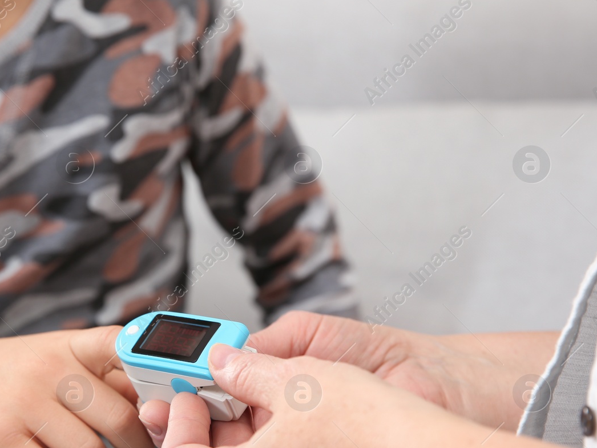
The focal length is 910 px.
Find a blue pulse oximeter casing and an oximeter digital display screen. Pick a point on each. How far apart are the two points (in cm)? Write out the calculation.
Blue pulse oximeter casing: pixel (178, 358), depth ≈ 34.3 cm
Oximeter digital display screen: pixel (176, 338), depth ≈ 35.3 cm
Gap across the image ≈ 0.7 cm
Depth gap = 35.3 - 34.3 = 1.0 cm
Straight-line distance = √(gap across the image² + depth gap²) = √(0.7² + 1.0²) = 1.2 cm
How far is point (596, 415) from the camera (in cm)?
30.6
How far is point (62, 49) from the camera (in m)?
0.435
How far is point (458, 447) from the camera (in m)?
0.276
